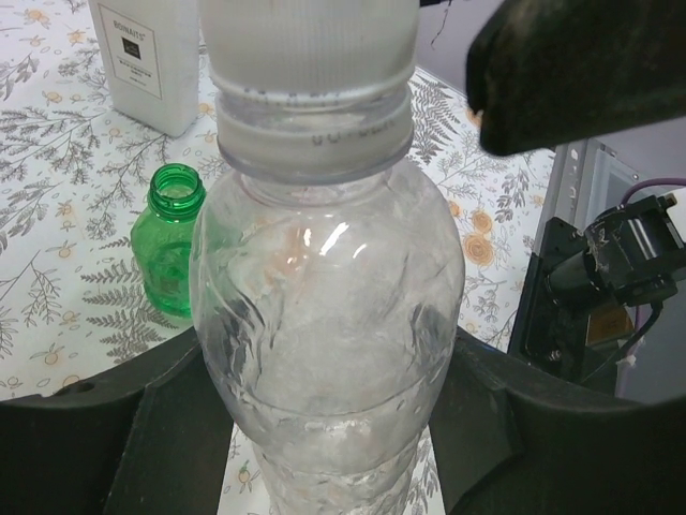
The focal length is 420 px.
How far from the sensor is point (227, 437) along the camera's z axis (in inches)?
4.91

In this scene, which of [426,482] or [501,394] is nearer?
[501,394]

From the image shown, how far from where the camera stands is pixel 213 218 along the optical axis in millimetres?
76

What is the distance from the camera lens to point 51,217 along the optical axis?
35.6cm

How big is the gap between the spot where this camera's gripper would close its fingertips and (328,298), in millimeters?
83

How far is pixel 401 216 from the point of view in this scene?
7.2 centimetres

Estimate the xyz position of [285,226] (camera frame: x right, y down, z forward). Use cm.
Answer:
(-0.8, -0.6, 6.8)

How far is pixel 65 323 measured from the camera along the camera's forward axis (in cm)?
32.4

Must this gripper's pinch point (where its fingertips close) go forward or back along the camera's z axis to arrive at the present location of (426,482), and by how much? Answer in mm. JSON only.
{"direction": "forward", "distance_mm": 200}

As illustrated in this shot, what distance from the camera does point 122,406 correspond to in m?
0.065

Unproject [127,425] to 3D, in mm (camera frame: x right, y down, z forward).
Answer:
(-33, 26, 65)

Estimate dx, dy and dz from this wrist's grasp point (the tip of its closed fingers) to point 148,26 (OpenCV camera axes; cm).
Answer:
(-14.1, -19.7, 16.8)

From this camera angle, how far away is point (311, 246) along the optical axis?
0.067 m

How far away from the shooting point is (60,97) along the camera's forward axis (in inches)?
16.09

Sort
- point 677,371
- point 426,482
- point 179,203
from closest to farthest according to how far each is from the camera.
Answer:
point 179,203
point 426,482
point 677,371

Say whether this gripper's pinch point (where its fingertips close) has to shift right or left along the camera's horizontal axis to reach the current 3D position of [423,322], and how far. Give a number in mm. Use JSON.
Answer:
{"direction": "right", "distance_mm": 18}

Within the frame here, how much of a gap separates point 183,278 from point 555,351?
377mm

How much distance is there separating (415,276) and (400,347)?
13mm

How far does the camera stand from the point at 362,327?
0.228ft

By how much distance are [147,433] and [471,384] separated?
64mm

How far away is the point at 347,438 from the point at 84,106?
1.496 ft

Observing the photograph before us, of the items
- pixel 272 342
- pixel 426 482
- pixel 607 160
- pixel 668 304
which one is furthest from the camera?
pixel 607 160

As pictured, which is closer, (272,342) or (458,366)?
(272,342)

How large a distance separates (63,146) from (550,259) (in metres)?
0.525

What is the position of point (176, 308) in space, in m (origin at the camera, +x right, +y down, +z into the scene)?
(-0.120, 0.036, 0.318)

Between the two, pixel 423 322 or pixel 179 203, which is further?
pixel 179 203

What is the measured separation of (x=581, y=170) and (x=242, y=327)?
25.76 inches
